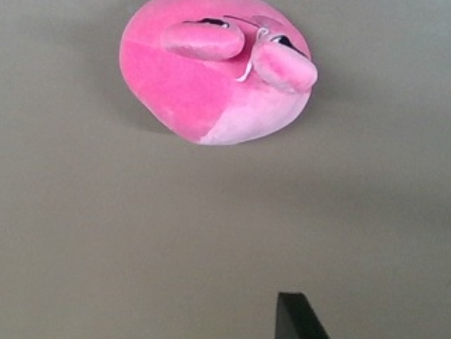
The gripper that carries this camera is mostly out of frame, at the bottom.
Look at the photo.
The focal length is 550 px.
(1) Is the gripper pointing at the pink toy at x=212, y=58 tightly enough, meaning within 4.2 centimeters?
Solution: nope
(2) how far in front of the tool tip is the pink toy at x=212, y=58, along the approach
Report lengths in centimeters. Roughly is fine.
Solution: 26
